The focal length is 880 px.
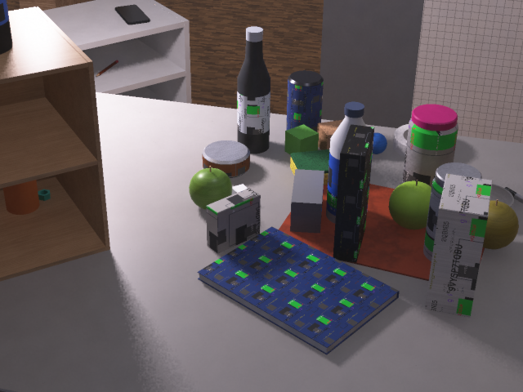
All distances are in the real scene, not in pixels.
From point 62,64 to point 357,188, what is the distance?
0.448 m

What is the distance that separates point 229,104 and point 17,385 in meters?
2.925

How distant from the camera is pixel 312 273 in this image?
130.2 cm

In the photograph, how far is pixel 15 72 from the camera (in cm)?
117.1

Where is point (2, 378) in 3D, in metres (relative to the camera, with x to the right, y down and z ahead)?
(-0.329, 0.233, 1.125)

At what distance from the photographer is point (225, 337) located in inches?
47.13

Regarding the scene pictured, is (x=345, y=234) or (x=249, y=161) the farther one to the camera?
(x=249, y=161)

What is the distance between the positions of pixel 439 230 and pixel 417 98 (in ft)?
5.848

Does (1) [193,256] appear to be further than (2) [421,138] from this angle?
No

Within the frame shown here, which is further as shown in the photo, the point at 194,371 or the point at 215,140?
the point at 215,140

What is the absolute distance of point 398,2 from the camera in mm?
2941

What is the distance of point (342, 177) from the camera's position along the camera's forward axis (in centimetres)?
127.2

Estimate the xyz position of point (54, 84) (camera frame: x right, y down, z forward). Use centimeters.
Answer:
(-32.6, -17.5, 138.9)

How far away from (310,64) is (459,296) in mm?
3223

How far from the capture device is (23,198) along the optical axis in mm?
1423

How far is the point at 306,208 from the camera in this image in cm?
138.8

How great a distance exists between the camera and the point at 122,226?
142.4 cm
